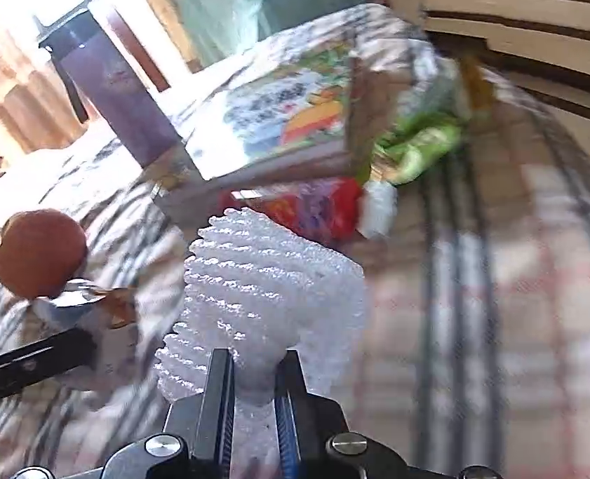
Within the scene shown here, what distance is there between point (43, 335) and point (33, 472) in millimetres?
301

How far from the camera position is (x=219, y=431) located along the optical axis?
8.4cm

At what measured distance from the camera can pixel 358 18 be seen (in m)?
0.496

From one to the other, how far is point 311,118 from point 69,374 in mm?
236

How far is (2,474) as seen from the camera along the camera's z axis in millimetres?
212

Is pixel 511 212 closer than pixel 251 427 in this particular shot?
No

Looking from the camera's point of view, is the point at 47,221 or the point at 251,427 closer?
the point at 251,427

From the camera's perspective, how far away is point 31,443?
0.728ft

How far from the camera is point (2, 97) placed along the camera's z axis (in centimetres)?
295.5

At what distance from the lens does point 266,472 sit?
0.152m

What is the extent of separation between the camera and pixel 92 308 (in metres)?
0.210

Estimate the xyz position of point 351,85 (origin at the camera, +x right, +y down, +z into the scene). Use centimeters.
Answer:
(4.7, -12.2, 32.7)

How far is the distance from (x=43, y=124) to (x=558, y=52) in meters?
3.746

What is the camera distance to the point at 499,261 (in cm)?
17.3

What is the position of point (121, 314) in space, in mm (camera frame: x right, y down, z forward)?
(-93, 40, 217)

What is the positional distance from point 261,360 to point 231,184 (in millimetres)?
197

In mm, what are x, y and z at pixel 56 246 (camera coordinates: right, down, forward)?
(-215, 5, 349)

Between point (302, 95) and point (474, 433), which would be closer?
point (474, 433)

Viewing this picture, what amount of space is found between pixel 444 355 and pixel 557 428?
0.180 feet

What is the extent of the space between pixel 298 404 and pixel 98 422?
176mm

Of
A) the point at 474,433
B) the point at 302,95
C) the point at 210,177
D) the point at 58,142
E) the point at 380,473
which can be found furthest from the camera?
the point at 58,142

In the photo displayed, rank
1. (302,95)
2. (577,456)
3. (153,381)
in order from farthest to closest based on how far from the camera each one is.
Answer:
(302,95) > (153,381) > (577,456)

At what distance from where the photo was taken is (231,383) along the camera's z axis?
0.104 metres
